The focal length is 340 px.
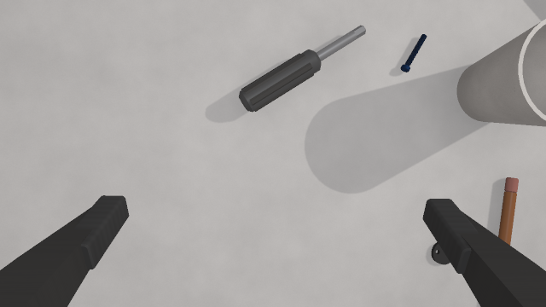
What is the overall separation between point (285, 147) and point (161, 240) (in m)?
0.129

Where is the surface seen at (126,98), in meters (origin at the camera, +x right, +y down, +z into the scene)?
(-0.120, -0.045, 0.282)

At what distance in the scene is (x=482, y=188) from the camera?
0.313 m

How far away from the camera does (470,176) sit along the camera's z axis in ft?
1.022

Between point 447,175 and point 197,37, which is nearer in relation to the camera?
point 197,37

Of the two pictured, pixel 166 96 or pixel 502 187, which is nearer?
pixel 166 96

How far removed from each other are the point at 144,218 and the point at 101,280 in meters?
0.060

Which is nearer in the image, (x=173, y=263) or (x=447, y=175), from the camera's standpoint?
(x=173, y=263)

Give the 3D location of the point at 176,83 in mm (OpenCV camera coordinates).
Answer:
(-80, -58, 285)

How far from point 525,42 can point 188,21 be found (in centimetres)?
24.6

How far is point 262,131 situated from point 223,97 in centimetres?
4.4

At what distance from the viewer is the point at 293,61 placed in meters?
0.275

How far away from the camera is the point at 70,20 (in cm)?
27.7

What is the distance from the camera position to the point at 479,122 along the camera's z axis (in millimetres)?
312

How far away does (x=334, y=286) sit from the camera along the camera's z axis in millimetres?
299

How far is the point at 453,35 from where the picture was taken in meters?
0.309

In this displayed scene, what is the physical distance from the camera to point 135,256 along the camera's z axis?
0.928 ft
